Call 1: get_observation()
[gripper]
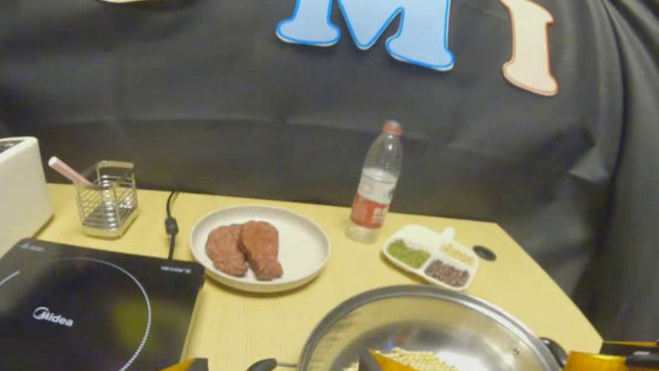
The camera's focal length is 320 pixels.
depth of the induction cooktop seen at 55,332 Close to 18.1 cm.
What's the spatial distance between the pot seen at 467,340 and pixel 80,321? roughly 42.5 cm
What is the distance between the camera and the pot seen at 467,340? 31.1 cm, roughly.
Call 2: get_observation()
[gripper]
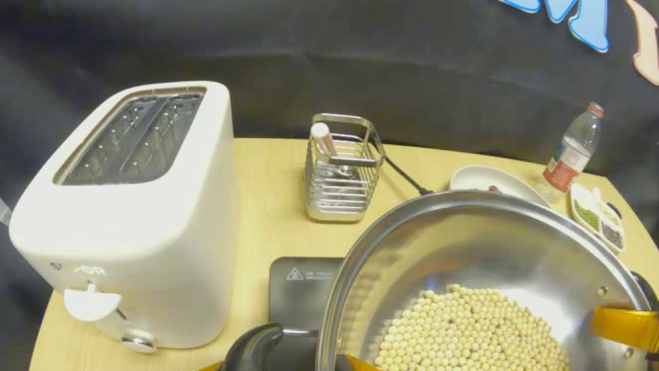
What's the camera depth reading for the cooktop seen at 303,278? Estimated at 24.9 cm.
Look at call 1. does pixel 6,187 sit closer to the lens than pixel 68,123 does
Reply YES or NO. YES
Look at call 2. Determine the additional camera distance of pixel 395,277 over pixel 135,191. 8.2 cm more distance.
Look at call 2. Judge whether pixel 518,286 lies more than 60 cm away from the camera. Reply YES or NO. NO
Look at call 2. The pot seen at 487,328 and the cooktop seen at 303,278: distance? Approximately 16.4 cm.
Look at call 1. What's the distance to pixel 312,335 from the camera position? The camera is 24.7 cm from pixel 312,335.
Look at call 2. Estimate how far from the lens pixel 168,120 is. Pixel 168,120 sits about 21.3 cm away.
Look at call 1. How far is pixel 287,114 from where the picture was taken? That's 60.5 cm.
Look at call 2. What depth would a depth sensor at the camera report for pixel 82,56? Its depth is about 33.1 cm.
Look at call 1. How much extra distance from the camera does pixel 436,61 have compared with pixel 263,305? That's about 22.8 cm.
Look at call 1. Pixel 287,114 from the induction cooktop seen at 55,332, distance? About 55.2 cm apart.
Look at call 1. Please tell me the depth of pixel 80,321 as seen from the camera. It's about 20.6 cm away.
